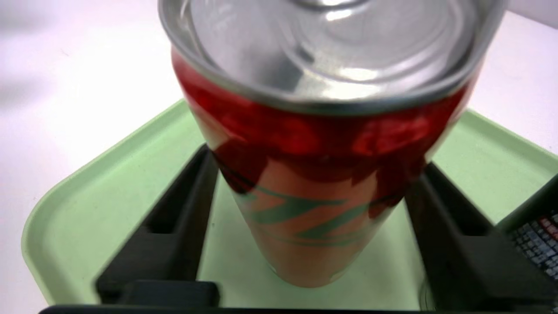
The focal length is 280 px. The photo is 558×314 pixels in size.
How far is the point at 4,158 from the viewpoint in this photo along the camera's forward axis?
0.690 feet

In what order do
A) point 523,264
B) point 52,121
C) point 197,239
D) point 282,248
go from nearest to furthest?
1. point 523,264
2. point 197,239
3. point 282,248
4. point 52,121

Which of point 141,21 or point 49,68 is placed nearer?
point 49,68

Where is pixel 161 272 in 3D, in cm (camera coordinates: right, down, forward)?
(-2.7, 2.6, 6.4)

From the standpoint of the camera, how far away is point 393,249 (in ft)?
0.55

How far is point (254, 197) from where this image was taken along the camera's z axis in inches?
3.68

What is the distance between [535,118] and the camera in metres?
0.22

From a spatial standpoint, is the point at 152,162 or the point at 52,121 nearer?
the point at 152,162

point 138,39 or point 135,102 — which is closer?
point 135,102

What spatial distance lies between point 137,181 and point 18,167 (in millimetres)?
95

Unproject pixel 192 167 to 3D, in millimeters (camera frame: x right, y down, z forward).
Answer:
(-31, 3, 99)

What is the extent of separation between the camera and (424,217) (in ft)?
0.30

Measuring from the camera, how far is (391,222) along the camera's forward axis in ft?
0.58

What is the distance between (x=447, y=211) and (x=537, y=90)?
231 mm

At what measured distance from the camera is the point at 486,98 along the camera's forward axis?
0.23m

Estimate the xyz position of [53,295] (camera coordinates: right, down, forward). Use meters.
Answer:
(-0.123, 0.074, 0.152)

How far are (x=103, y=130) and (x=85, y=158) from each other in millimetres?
27

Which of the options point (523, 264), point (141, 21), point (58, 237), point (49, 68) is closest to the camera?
point (523, 264)

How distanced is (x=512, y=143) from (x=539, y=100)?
0.217 ft

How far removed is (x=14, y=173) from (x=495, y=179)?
0.34m

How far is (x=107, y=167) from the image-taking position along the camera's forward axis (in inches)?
7.83

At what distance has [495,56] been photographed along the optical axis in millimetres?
256

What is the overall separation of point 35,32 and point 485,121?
426 mm
